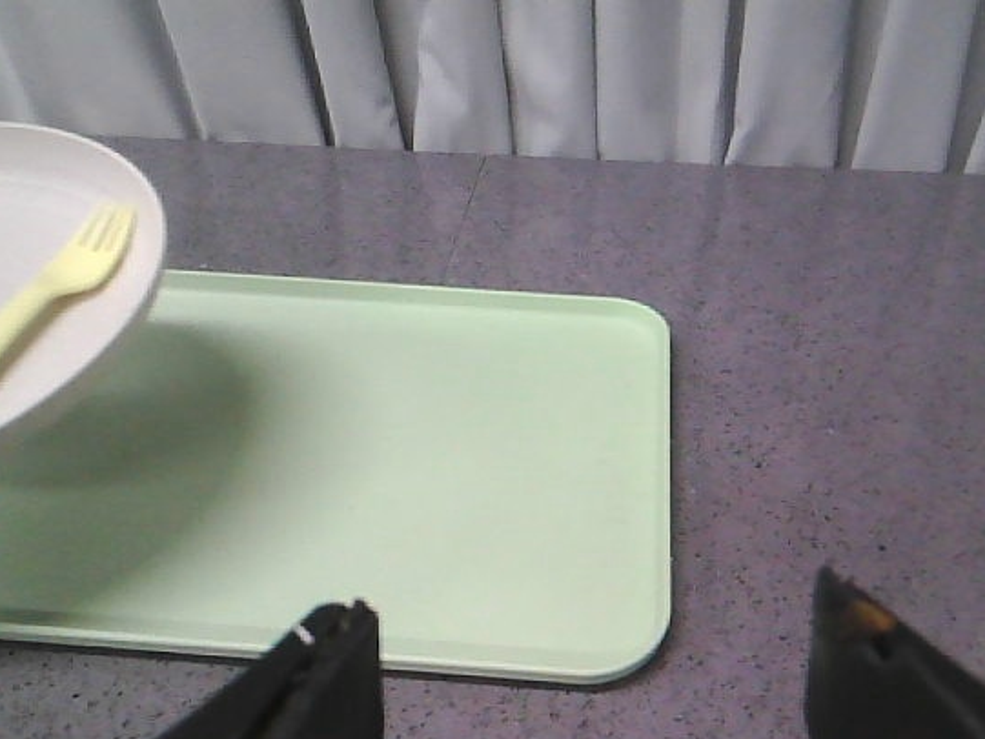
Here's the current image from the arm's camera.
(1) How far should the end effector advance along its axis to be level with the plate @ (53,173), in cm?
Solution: Approximately 32.7 cm
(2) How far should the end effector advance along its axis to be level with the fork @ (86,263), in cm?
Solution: Approximately 27.6 cm
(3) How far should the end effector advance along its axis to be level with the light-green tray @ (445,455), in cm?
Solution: Approximately 30.3 cm
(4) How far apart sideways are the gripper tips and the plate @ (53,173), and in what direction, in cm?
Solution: 24.3 cm left
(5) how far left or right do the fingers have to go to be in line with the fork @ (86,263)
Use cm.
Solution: 20.7 cm left
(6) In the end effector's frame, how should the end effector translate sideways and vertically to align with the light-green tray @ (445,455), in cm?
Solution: 6.7 cm left, 10.0 cm down
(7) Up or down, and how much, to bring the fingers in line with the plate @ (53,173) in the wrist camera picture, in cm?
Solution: 2.9 cm up
